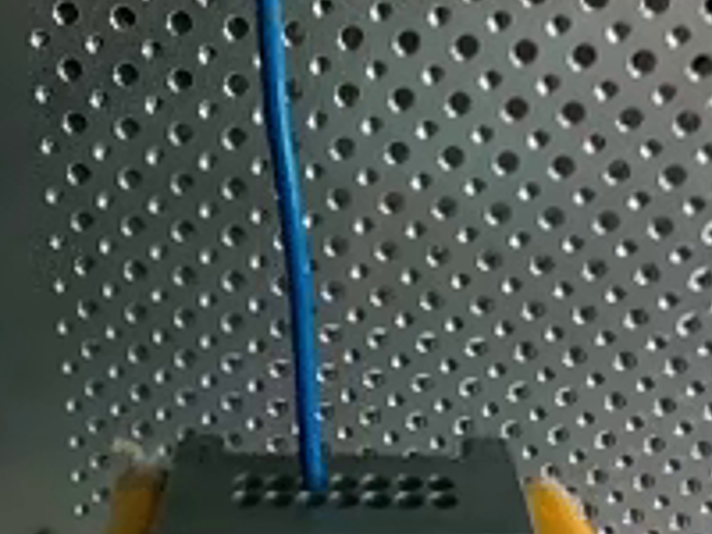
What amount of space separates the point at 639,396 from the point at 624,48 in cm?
14.6

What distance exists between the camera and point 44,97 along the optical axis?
0.40 m

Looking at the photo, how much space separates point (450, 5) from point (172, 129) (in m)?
0.11

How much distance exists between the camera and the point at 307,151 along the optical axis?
0.40 meters

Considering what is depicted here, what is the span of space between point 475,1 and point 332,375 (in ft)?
0.54

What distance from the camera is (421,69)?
38.3 cm

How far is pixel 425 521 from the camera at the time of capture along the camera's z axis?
4.94 inches

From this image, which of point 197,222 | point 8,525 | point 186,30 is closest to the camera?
point 186,30

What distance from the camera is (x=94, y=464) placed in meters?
0.48

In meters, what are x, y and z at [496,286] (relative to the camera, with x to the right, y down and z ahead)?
(0.055, 0.008, 0.421)

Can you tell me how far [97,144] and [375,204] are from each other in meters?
0.11

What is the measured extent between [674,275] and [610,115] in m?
0.07

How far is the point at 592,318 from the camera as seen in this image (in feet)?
1.40

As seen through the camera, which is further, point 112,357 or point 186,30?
point 112,357

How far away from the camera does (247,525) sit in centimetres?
12.5

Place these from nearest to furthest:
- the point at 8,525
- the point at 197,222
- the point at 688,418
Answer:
the point at 197,222 → the point at 688,418 → the point at 8,525

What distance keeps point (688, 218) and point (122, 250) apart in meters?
0.22

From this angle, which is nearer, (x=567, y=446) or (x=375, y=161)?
(x=375, y=161)

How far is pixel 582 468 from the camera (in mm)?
460

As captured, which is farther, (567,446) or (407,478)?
(567,446)

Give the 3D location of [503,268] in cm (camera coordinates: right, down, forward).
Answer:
(5.7, 0.1, 41.7)

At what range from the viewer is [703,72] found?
37.9 cm

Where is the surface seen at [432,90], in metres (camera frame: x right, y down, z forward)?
(0.027, -0.062, 0.386)
